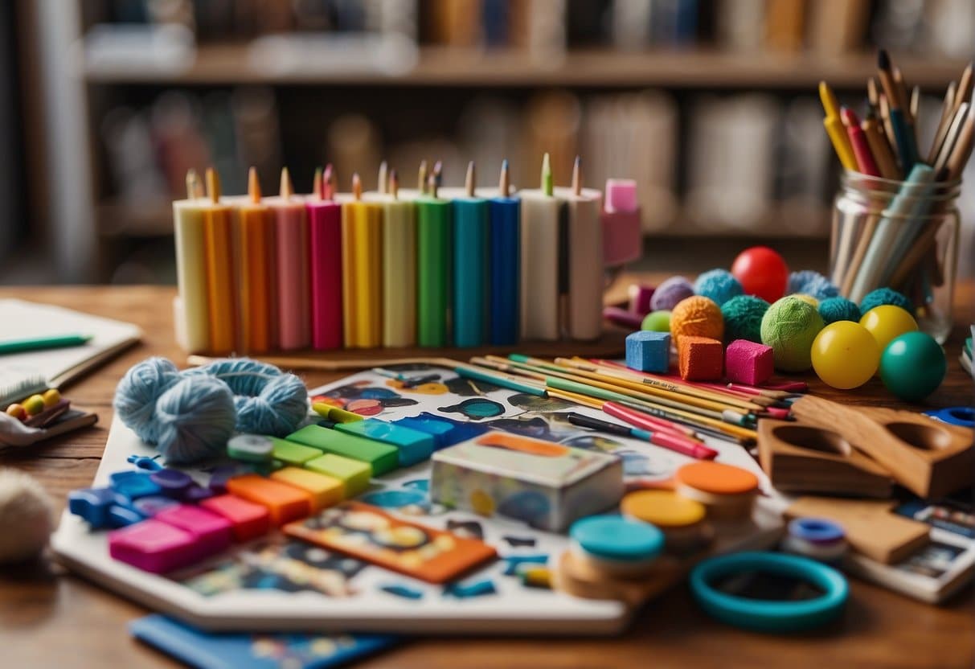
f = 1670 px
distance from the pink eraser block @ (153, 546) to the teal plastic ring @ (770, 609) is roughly 28.3 cm
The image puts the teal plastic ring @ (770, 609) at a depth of 73.8 cm.
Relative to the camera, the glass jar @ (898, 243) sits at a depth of 113.5 cm.
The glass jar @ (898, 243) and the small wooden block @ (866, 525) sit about 37.5 cm from each other.
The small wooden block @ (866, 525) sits 80.7 cm from the camera.
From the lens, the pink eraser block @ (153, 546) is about 77.1 cm away.
